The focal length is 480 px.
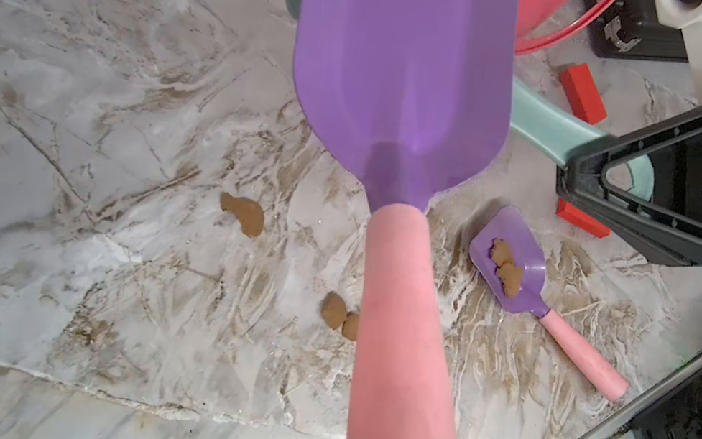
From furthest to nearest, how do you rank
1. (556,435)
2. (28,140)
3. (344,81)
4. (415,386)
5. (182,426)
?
1. (556,435)
2. (28,140)
3. (182,426)
4. (344,81)
5. (415,386)

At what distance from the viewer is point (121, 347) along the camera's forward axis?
13.84 inches

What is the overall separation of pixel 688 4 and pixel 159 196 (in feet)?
1.144

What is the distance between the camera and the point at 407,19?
16.3cm

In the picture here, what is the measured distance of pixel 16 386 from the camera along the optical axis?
33.0cm

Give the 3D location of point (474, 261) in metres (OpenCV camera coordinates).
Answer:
(0.111, 0.037, 0.420)

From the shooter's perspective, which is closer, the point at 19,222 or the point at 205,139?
the point at 19,222

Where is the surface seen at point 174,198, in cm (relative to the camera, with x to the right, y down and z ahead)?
(-13.1, -1.1, 38.9)

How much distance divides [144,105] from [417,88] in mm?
305

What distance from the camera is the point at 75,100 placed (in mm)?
392

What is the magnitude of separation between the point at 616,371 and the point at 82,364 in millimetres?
443

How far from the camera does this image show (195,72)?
42.3 cm

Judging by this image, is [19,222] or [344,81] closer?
[344,81]

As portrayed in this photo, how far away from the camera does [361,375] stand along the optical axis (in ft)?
0.342

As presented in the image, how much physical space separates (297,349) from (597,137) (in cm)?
26.6

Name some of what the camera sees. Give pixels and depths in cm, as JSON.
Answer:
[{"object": "purple hand trowel", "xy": [405, 52], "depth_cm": 16.0}, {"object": "red block", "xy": [578, 93], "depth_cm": 51.9}]

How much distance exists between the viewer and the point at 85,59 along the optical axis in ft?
1.321

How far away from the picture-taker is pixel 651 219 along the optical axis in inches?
7.62
